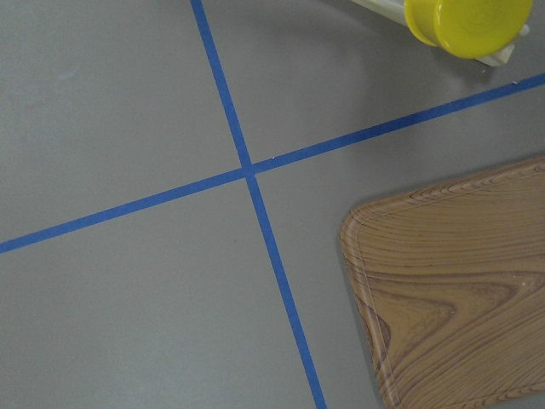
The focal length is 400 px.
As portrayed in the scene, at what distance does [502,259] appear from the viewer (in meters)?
0.364

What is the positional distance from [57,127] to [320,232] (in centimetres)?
27.9

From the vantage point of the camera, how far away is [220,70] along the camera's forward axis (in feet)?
1.248

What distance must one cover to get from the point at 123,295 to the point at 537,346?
0.400m

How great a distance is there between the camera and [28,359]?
0.402 meters

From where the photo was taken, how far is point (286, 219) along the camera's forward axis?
0.385m

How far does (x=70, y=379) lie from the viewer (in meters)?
0.402

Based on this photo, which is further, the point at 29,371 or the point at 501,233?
the point at 29,371

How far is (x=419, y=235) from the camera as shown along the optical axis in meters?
0.367

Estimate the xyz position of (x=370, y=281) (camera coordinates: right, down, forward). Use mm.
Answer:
(91, 71, 370)

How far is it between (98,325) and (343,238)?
0.853 ft

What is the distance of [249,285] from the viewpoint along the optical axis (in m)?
0.390

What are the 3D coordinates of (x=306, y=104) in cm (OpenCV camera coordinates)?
(3.3, -9.7, 37.9)

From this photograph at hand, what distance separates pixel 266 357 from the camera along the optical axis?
1.288 feet

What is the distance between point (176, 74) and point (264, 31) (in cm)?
9.4

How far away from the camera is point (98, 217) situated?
0.392 m

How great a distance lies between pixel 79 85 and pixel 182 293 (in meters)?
0.228

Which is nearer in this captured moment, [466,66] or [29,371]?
[466,66]

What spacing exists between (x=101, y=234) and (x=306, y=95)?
0.243m

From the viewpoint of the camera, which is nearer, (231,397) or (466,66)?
(466,66)

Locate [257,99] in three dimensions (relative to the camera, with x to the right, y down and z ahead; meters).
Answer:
(-0.014, -0.103, 0.380)
